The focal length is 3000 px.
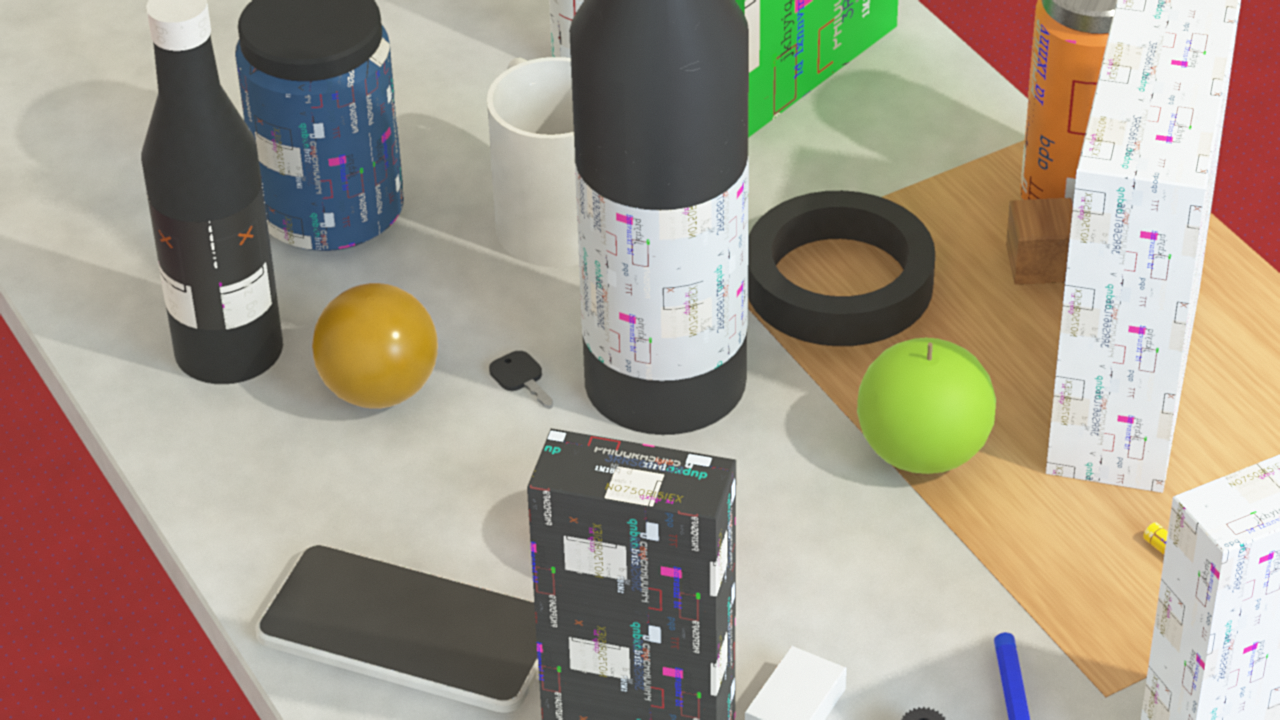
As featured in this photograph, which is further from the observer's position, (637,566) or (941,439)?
(941,439)

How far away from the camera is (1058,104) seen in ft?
5.40

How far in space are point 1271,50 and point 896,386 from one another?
1.74 m

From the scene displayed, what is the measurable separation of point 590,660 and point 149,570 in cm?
130.5

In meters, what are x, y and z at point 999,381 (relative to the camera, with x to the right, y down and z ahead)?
(0.194, 0.012, 1.616)

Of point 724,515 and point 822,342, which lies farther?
point 822,342

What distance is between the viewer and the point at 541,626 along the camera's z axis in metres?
1.38

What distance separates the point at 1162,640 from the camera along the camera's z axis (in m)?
1.35

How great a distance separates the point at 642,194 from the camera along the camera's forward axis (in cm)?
148.1

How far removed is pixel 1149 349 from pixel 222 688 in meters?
1.23

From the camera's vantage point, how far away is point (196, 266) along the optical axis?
1570mm

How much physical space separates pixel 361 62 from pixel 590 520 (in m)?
0.41

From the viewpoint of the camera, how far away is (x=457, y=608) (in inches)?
58.73

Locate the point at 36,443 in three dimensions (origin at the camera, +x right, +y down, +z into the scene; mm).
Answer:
(-552, 76, 2745)

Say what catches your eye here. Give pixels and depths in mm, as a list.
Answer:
- mug (534, 161): 1643 mm

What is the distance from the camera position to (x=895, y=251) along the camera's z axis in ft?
5.54

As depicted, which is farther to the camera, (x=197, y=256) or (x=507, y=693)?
(x=197, y=256)

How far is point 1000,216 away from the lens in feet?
5.63
